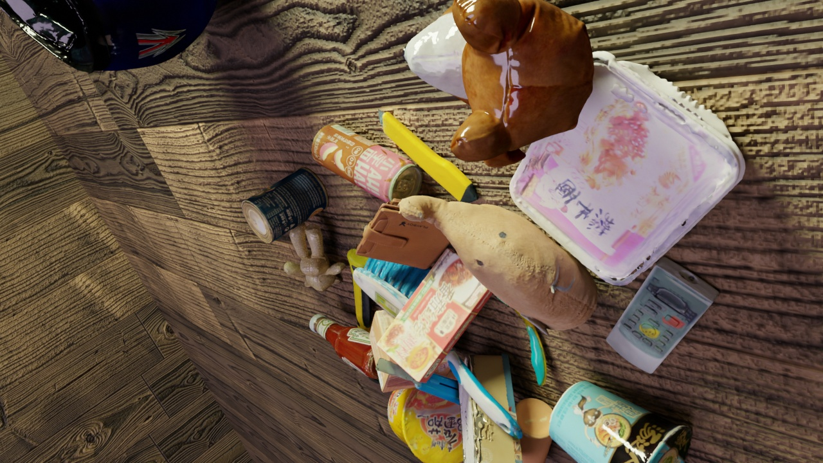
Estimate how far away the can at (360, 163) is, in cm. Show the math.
Edge pixels: (313, 138), (419, 190)
Physical size across the line of sight ≈ 14.7 cm
Size in the image = √((419 − 313)² + (190 − 138)²) = 118 px
Focal length ≈ 590 px
Depth = focal length × physical size / size in the image = 590 × 14.7 / 118 = 73.5 cm
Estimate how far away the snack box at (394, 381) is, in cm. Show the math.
Edge pixels: (381, 309), (401, 389)
Physical size across the line of sight ≈ 11.6 cm
Size in the image = √((401 − 381)² + (389 − 309)²) = 82 px
Depth = focal length × physical size / size in the image = 590 × 11.6 / 82 = 83.5 cm
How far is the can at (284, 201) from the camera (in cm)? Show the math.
Edge pixels: (249, 226), (322, 184)
Physical size across the line of sight ≈ 12.9 cm
Size in the image = √((322 − 249)² + (226 − 184)²) = 84 px
Depth = focal length × physical size / size in the image = 590 × 12.9 / 84 = 90.6 cm
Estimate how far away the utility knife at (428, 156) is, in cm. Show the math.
Edge pixels: (378, 113), (476, 199)
Physical size across the line of sight ≈ 14.9 cm
Size in the image = √((476 − 378)² + (199 − 113)²) = 130 px
Depth = focal length × physical size / size in the image = 590 × 14.9 / 130 = 67.6 cm
